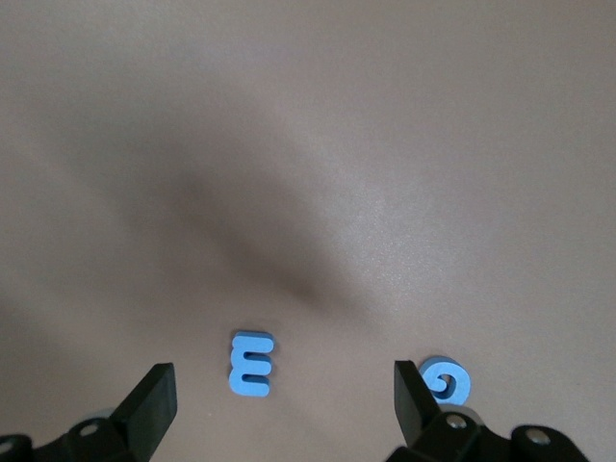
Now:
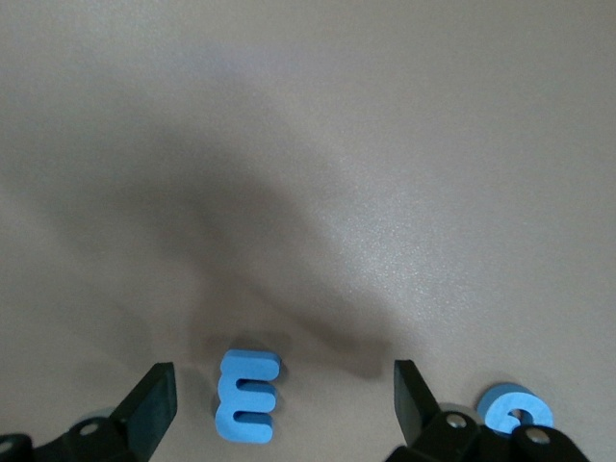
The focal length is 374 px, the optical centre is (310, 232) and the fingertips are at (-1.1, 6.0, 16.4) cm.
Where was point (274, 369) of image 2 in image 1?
[270, 345]
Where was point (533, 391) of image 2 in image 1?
[458, 362]
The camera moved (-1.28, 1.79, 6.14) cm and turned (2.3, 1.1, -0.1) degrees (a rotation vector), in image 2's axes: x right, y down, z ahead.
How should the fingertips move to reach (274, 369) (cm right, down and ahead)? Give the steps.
In image 1: (270, 345)
Lens distortion: small
Without the rotation = (270, 345) rotated by (-2.3, -1.1, 0.1) degrees = (262, 362)
Parallax in x = 262 - 274 = -12 px
Pixels from centre = 262 - 310 = -48 px
Depth = (focal length * move right - pixels from centre * move ahead) / parallax = (374 * (-1.28) - (-48) * 6.14) / (-12) = (-478.72 - (-294.72)) / (-12) = -184 / (-12) = 15.3 cm
Right of the camera = (x - centre x) * depth / focal length = (274 - 310) * 15.3 / 374 = -1.5 cm
Down from the camera = (y - centre y) * depth / focal length = (369 - 232) * 15.3 / 374 = 5.6 cm
From the fingertips = (right, down, depth) - fingertips = (-1.5, 5.6, 15.3) - (-1.1, 6.0, 16.4) = (-0.4, -0.4, -1.1) cm
Would closing now pinch that exact spot? yes
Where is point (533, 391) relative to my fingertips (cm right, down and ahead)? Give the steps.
In image 1: (458, 362)
Lens distortion: small
Without the rotation = (458, 362) rotated by (-2.3, -1.1, 0.1) degrees = (452, 378)
Parallax in x = 452 - 533 = -81 px
Pixels from centre = 452 - 310 = 142 px
Depth = (focal length * move right - pixels from centre * move ahead) / parallax = (374 * (-1.28) - 142 * 6.14) / (-81) = (-478.72 - 871.88) / (-81) = -1350.6 / (-81) = 16.7 cm
Right of the camera ~ 10.1 cm
Down from the camera ~ 7.2 cm
From the fingertips = (right, down, depth) - fingertips = (10.1, 7.2, 16.7) - (-1.1, 6.0, 16.4) = (11.2, 1.2, 0.3) cm
Would closing now pinch that exact spot? no
